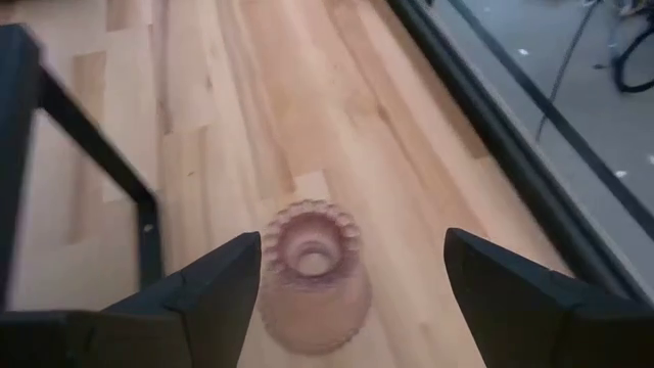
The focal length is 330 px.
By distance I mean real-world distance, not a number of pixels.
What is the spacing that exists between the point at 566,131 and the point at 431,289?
4.924 ft

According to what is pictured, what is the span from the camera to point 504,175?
0.823ft

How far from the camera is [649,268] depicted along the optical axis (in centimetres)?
106.1

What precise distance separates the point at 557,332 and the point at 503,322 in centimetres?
1.6

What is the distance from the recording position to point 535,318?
67mm

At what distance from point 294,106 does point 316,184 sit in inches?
3.14

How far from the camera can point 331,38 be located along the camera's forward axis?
1.088 ft

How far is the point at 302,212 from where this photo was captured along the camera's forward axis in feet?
0.460

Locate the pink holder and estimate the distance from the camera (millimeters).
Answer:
[311,275], 131 millimeters

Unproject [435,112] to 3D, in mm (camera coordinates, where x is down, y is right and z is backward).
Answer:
(-63, 95, -282)

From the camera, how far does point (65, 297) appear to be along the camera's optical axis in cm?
20.5

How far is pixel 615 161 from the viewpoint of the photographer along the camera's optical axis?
4.172 ft

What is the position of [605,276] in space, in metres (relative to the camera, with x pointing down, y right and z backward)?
(0.054, 0.170, -0.198)

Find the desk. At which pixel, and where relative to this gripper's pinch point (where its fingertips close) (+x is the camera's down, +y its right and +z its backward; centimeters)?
[410,175], offset (-2.7, 5.5, -14.2)

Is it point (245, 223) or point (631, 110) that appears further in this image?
point (631, 110)

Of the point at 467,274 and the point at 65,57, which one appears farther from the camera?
the point at 65,57

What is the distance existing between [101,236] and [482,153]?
11.29 inches

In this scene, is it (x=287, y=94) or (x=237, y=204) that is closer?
(x=237, y=204)

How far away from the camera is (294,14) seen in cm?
35.1
